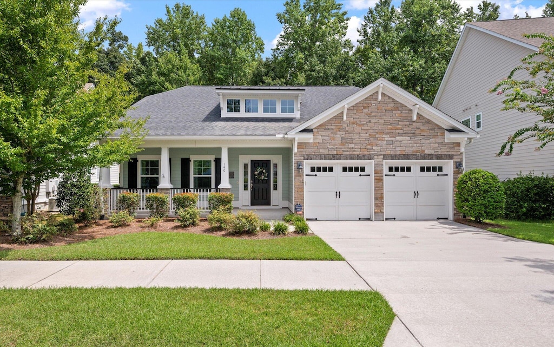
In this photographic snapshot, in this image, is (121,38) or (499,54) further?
(121,38)

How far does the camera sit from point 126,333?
3.36 metres

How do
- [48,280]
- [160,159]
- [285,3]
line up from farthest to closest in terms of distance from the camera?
[285,3]
[160,159]
[48,280]

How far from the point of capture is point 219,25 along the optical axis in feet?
99.7

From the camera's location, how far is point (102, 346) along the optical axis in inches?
123

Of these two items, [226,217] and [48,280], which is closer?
[48,280]

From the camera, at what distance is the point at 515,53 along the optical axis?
13.7 meters

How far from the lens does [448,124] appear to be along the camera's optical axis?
11750 mm

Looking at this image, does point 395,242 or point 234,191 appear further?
point 234,191

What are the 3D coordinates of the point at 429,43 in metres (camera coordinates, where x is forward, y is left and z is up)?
(25.62, -12.24, 10.44)

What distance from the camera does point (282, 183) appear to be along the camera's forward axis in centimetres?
1469

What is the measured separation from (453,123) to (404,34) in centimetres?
1749

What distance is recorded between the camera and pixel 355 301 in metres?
4.19

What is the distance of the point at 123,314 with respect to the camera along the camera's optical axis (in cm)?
375

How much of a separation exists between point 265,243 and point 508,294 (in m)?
4.75

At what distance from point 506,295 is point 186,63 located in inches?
1107

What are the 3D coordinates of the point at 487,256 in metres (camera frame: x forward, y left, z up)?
(6.77, -4.46, -1.77)

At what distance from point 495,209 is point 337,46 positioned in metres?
22.7

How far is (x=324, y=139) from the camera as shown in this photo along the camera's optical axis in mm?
11617

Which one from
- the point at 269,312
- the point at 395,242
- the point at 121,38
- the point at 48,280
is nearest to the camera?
the point at 269,312

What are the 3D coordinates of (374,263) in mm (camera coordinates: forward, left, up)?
(6195, -1887, -1745)

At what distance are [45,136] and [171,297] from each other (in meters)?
5.02

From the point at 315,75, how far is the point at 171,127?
1772cm
